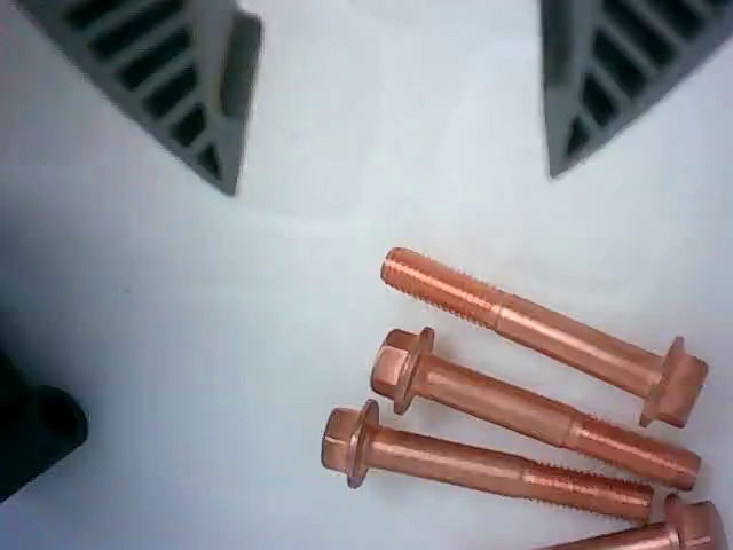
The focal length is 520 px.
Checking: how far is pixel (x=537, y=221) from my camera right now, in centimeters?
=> 22.0 cm
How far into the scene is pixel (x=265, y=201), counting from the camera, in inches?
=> 8.3 in
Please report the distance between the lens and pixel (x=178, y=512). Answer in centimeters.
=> 20.6 cm
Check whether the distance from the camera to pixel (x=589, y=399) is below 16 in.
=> Yes
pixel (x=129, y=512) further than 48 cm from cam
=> No
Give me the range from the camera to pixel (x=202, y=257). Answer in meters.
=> 0.208 m
